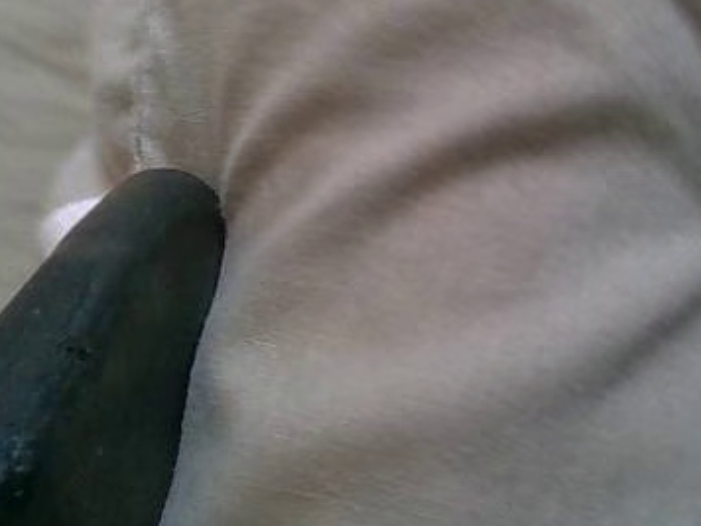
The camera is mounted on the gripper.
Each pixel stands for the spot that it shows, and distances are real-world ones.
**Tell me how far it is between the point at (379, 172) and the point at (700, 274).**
0.04 meters

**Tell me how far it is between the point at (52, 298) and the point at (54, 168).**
0.06 meters

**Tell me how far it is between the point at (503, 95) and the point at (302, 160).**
0.02 meters

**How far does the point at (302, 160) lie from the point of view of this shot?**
0.09 meters

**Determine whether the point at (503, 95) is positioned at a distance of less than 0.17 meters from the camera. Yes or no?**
yes

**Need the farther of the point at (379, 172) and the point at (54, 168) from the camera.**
the point at (54, 168)

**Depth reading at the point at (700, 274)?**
0.08 meters

